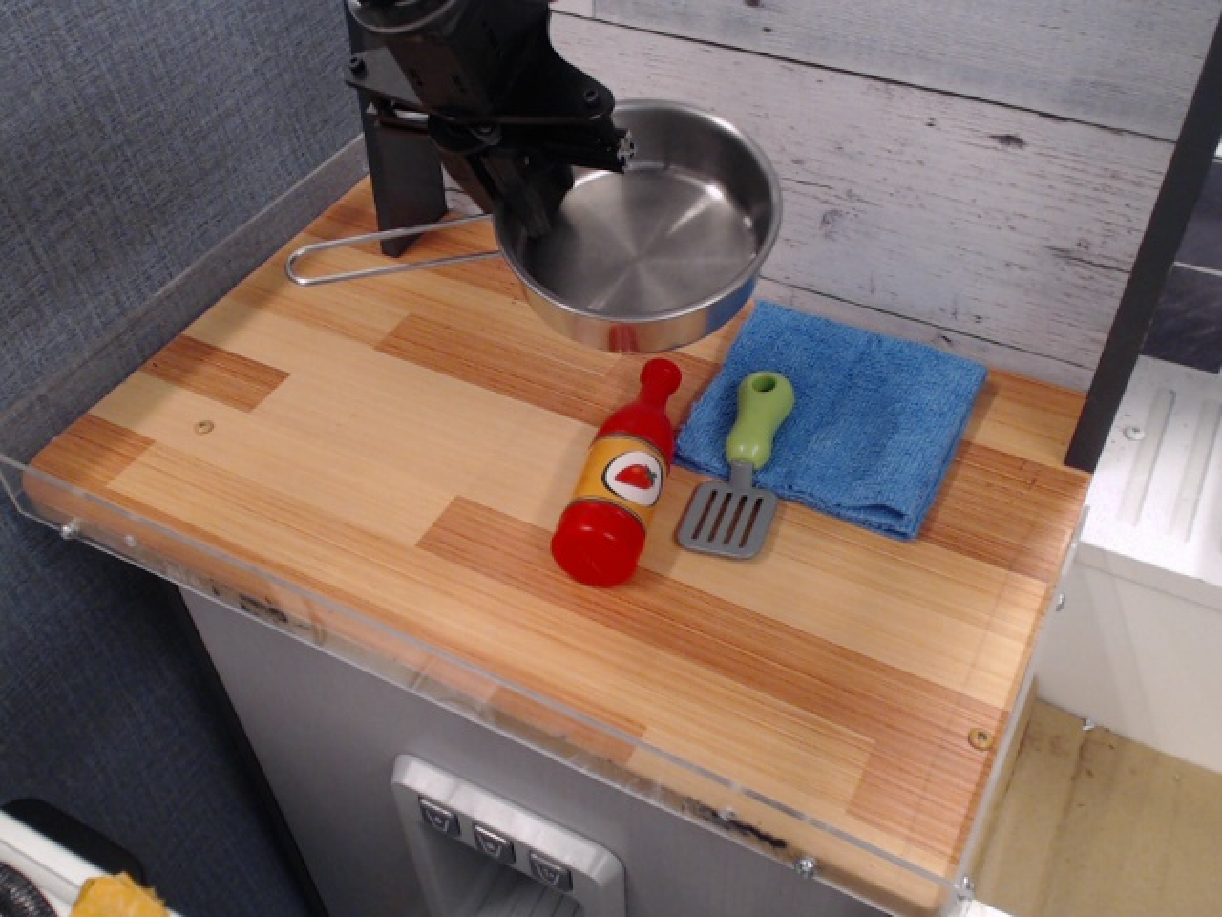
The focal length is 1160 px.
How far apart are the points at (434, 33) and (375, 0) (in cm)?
1.9
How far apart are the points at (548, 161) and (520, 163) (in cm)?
1.4
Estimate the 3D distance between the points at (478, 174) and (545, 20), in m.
0.058
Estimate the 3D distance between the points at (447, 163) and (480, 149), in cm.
1.2
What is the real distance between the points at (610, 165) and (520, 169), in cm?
3.1
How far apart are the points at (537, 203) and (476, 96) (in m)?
0.052
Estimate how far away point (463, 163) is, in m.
0.402
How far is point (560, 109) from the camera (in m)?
0.364
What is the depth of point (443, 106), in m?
0.378
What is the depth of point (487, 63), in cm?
36.2
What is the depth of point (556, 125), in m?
0.386
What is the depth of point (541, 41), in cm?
37.8
